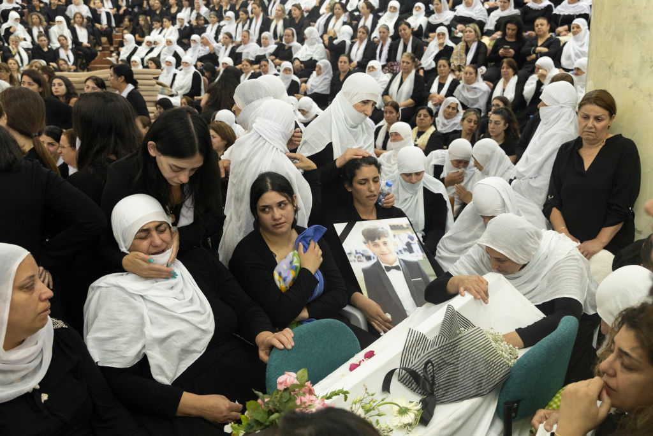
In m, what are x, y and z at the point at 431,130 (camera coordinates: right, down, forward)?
(1.28, -1.07, 7.17)

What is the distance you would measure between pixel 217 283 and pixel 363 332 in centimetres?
84

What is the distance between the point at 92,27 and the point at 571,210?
17.5 meters

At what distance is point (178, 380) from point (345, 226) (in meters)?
1.46

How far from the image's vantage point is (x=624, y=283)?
2.33 m

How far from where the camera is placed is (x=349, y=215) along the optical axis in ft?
12.0

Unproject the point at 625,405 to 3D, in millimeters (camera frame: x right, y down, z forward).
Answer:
(873, 546, 1713)

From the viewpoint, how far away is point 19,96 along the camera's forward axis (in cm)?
314

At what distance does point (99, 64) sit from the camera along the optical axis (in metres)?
17.4

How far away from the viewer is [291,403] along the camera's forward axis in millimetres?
1656

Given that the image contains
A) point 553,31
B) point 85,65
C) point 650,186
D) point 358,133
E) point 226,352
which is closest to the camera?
point 226,352

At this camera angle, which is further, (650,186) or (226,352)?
(650,186)

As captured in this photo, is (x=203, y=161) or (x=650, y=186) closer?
(x=203, y=161)

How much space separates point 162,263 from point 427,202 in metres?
2.56

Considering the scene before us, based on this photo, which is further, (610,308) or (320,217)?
(320,217)

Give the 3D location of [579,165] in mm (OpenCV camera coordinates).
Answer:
(1666, -348, 3852)

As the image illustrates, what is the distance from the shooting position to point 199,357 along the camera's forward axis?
2.48 metres

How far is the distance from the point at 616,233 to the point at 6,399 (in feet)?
11.3

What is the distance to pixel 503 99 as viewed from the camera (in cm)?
636

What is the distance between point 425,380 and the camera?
6.38 ft

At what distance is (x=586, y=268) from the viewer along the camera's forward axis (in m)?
3.08

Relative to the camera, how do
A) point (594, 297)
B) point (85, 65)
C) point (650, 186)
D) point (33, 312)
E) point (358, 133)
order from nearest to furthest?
point (33, 312) < point (594, 297) < point (650, 186) < point (358, 133) < point (85, 65)

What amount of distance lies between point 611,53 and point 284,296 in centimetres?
270
